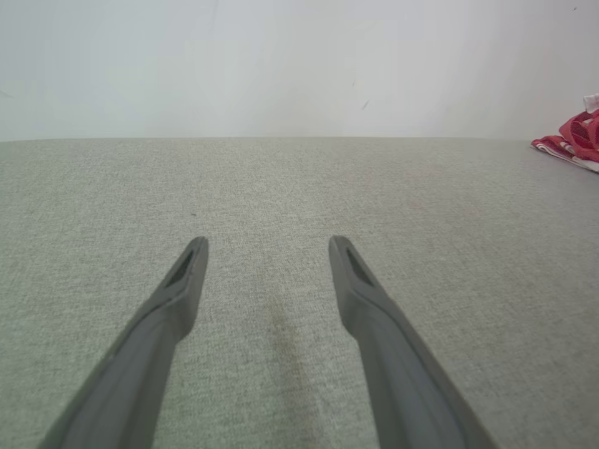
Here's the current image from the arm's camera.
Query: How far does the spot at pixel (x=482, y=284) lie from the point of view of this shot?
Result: 18.0 centimeters
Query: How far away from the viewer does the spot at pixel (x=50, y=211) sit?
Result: 17.4 centimeters
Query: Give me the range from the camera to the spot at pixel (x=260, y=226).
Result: 18.7 centimeters
